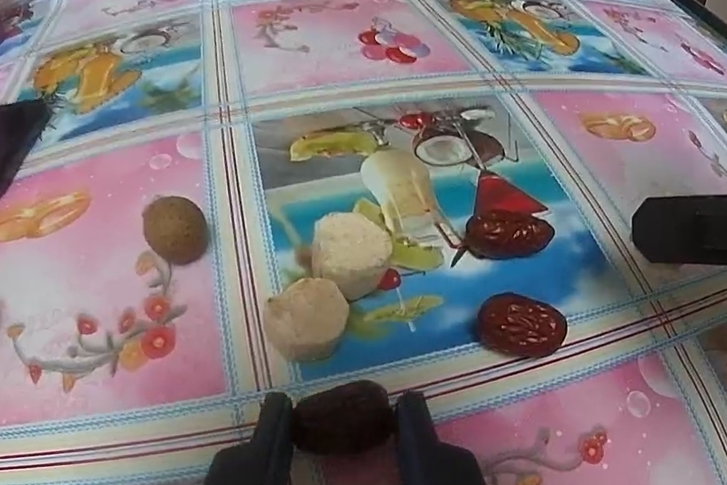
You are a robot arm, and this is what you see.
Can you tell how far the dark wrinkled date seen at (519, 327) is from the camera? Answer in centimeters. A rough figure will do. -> Its depth is about 14 cm.
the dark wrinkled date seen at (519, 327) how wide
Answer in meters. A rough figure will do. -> roughly 0.02 m
